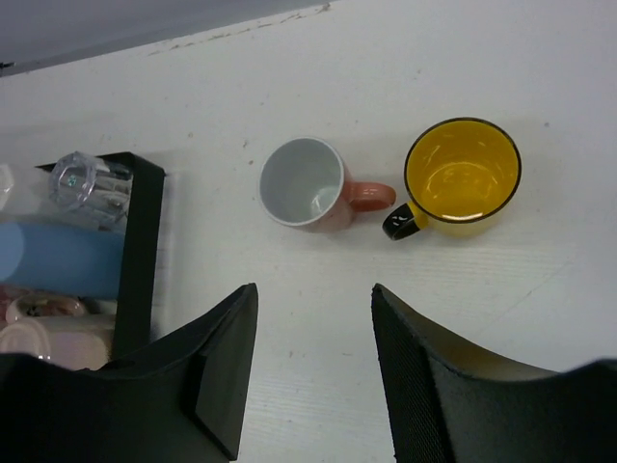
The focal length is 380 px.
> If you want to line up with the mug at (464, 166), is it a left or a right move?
Right.
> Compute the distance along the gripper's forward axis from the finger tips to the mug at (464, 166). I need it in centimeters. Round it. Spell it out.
Twenty-one centimetres.
